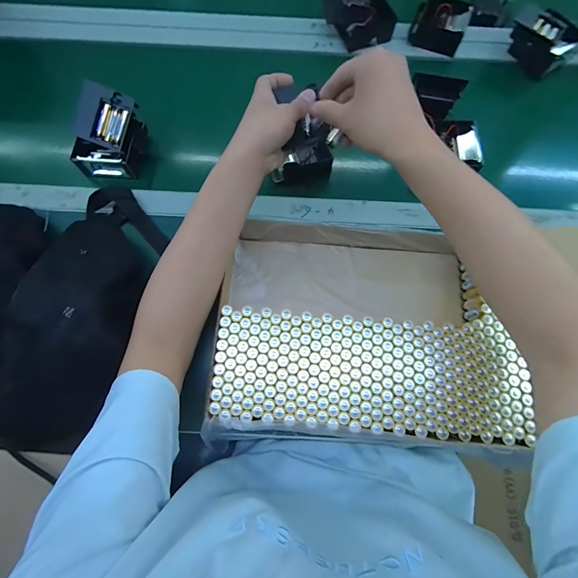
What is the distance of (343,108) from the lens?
13.35 inches

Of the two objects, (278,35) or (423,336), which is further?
(278,35)

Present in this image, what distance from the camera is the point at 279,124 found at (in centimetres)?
37.9

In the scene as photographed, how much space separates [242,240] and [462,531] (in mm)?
402

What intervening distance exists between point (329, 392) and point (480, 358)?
184 millimetres

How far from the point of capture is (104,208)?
48.9 centimetres

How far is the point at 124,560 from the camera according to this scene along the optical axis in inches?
8.59

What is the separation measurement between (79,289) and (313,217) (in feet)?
1.056

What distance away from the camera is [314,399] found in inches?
14.70

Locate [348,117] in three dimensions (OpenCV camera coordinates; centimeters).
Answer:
(6.2, -17.7, 33.6)

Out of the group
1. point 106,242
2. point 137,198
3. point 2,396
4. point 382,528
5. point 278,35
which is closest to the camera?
point 382,528

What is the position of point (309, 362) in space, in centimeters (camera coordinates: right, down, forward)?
(2.4, 8.7, 38.5)

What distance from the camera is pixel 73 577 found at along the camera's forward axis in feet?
0.664

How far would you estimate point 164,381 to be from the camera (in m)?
0.331

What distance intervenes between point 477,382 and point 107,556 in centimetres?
38.3

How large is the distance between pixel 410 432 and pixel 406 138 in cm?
30.9

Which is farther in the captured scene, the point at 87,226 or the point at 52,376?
the point at 87,226

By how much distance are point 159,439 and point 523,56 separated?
2.765ft

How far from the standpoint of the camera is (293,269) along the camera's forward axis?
1.534 feet

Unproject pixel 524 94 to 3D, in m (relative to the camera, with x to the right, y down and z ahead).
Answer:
(0.491, -0.405, 0.677)

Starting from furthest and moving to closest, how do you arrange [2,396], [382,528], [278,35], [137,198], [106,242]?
[278,35], [137,198], [106,242], [2,396], [382,528]

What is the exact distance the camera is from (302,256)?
1.547 feet
